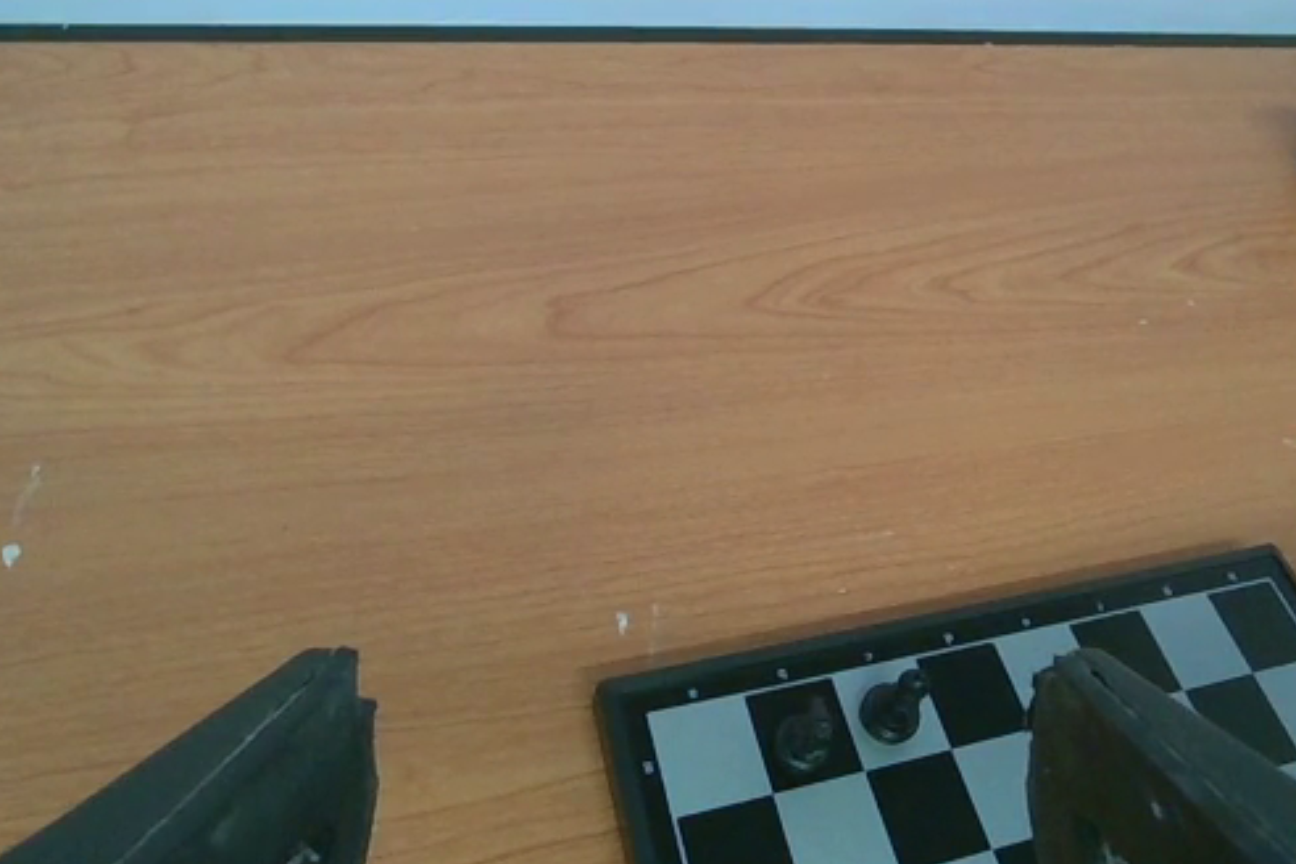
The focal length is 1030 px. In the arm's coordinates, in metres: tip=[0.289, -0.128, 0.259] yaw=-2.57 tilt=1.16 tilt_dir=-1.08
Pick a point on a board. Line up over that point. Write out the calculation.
Board: pixel (889, 860)
Where the gripper would land: below the picture
Offset right in the picture ≈ 0.099 m
Offset up in the picture ≈ 0.052 m
Picture right, in the arm's axes = (cos(yaw), sin(yaw)) = (cos(-2.57), sin(-2.57)) = (-0.841, -0.541)
Picture up, in the arm's axes = (-sin(yaw), cos(yaw)) = (0.541, -0.841)
Move = offset right * picture right + offset up * picture up = 0.099 * (-0.841, -0.541) + 0.052 * (0.541, -0.841) = (-0.055, -0.097) m
Target = tip + move = (0.289, -0.128) + (-0.055, -0.097) = (0.234, -0.225) m
Distance to move = sqrt((-0.055)^2 + (-0.097)^2) = 0.112 m
Already lined up (within 0.02 m)? 0.112 >= 0.02, so no
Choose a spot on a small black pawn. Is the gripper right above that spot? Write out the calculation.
Small black pawn: pixel (894, 702)
Where the gripper would land: below the picture
Offset right in the picture ≈ 0.100 m
Offset up in the picture ≈ 0.094 m
Picture right, in the arm's axes = (cos(yaw), sin(yaw)) = (cos(-2.57), sin(-2.57)) = (-0.841, -0.541)
Picture up, in the arm's axes = (-sin(yaw), cos(yaw)) = (0.541, -0.841)
Move = offset right * picture right + offset up * picture up = 0.100 * (-0.841, -0.541) + 0.094 * (0.541, -0.841) = (-0.033, -0.133) m
Target = tip + move = (0.289, -0.128) + (-0.033, -0.133) = (0.256, -0.261) m
Distance to move = sqrt((-0.033)^2 + (-0.133)^2) = 0.137 m
Lined up (within 0.02 m)? 0.137 >= 0.02, so no
